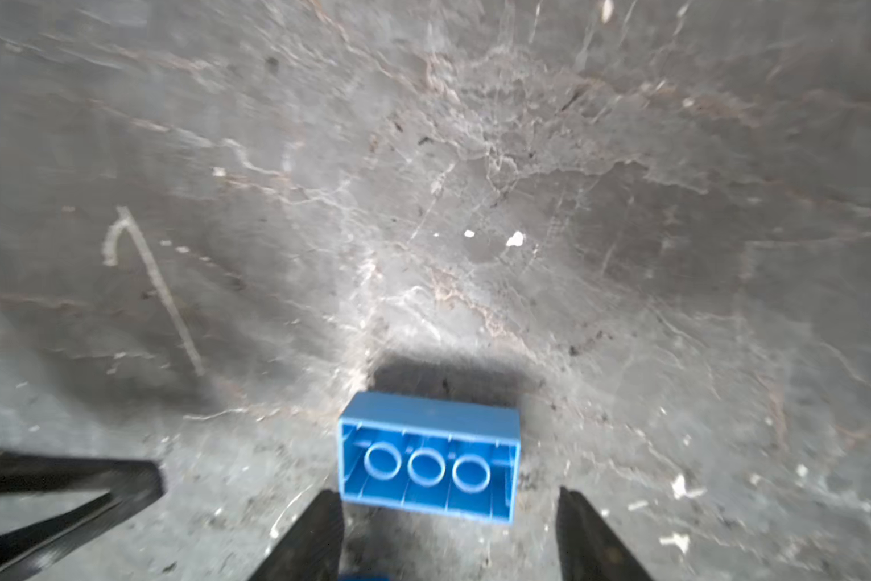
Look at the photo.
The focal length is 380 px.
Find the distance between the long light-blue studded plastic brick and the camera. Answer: Roughly 13.9 centimeters from the viewpoint.
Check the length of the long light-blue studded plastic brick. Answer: Approximately 6.2 centimeters.
